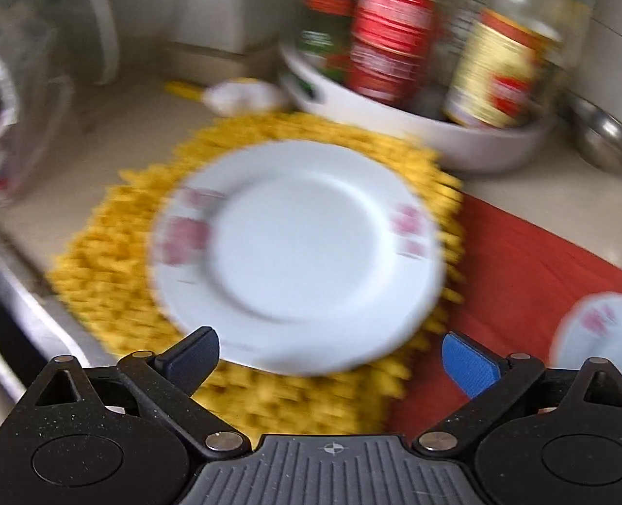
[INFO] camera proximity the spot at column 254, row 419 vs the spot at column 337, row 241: the spot at column 254, row 419
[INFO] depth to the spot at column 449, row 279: 23.1cm
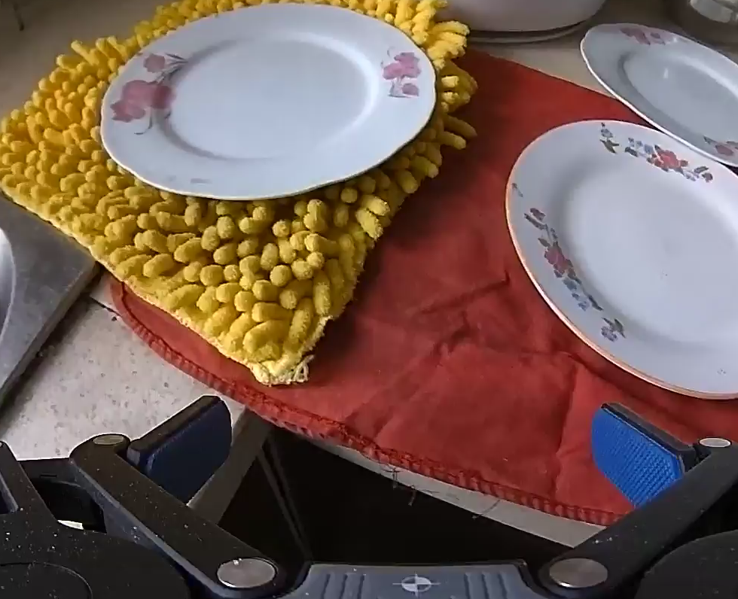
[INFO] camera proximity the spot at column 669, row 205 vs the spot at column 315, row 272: the spot at column 315, row 272
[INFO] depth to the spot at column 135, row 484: 8.0cm
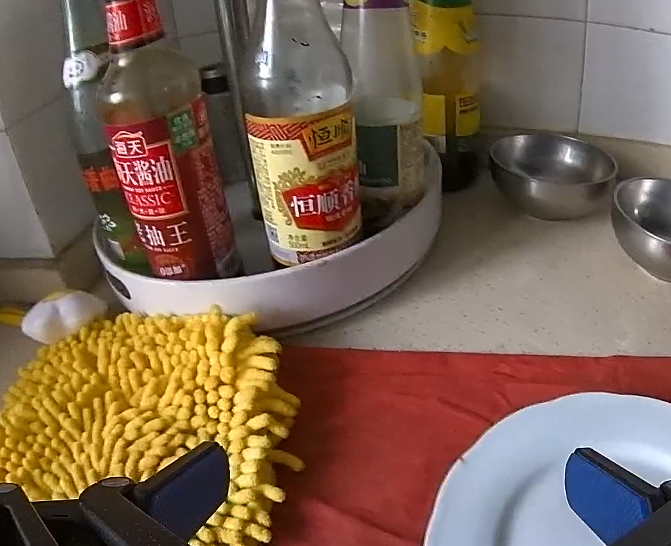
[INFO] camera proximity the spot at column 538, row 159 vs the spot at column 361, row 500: the spot at column 361, row 500
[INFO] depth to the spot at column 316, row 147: 28.2cm
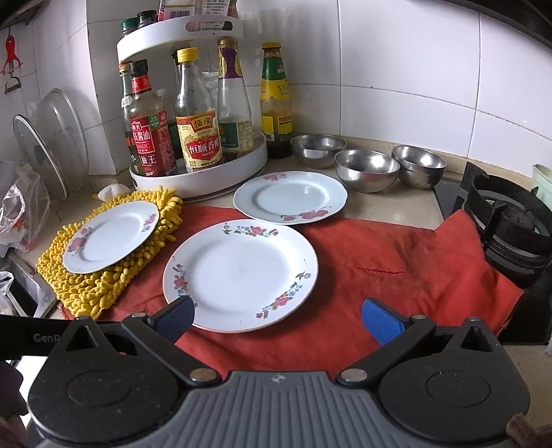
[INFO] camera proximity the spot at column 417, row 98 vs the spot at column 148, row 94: the spot at column 148, row 94
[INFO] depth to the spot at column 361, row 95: 48.5cm
